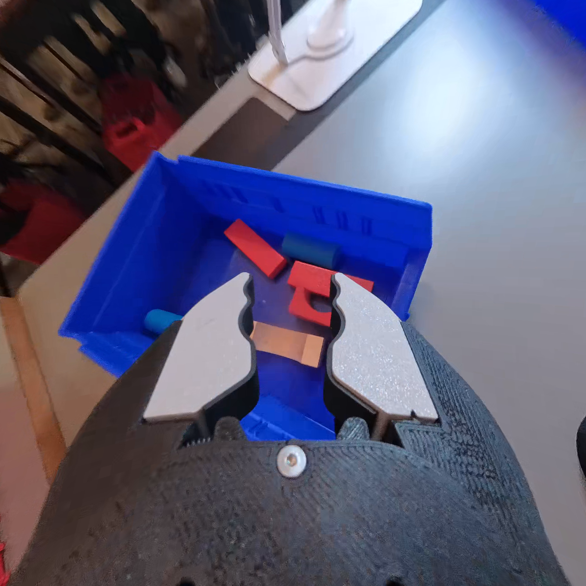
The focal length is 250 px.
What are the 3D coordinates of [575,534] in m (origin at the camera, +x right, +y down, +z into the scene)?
(0.215, 0.184, 0.187)

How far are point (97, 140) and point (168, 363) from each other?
7.851 feet

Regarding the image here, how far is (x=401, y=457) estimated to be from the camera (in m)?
0.05

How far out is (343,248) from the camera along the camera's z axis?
267 millimetres

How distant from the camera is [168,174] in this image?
0.918 ft

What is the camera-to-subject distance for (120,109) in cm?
128.5

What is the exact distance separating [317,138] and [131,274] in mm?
294

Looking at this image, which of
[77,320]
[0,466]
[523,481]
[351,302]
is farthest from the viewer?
[0,466]

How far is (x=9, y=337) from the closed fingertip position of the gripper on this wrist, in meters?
0.50

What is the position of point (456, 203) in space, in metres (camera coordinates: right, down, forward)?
(0.177, -0.097, 0.266)

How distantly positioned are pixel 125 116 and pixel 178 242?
1.44 metres

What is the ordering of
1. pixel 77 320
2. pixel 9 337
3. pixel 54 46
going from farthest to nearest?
pixel 54 46
pixel 9 337
pixel 77 320

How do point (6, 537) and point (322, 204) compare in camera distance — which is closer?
point (322, 204)

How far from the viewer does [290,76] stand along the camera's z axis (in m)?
0.37

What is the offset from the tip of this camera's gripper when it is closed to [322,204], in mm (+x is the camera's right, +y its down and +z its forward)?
(26, -68, 71)

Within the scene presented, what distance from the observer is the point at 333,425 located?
250 millimetres

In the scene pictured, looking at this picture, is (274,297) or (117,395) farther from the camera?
(274,297)

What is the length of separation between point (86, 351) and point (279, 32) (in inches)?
17.77

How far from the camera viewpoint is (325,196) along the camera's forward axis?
0.20 meters

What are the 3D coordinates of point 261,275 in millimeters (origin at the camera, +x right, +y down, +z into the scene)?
(-39, -22, 309)

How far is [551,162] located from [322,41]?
338 mm

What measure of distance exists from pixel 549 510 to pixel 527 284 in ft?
0.60

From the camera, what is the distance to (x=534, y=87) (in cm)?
27.1

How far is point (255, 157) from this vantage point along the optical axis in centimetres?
35.8

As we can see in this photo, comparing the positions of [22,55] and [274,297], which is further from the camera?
[22,55]

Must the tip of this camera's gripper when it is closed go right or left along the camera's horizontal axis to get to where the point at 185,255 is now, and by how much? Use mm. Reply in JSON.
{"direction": "left", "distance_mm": 147}

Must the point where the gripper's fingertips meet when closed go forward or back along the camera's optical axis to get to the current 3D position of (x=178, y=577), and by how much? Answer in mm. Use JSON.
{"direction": "back", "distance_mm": 108}
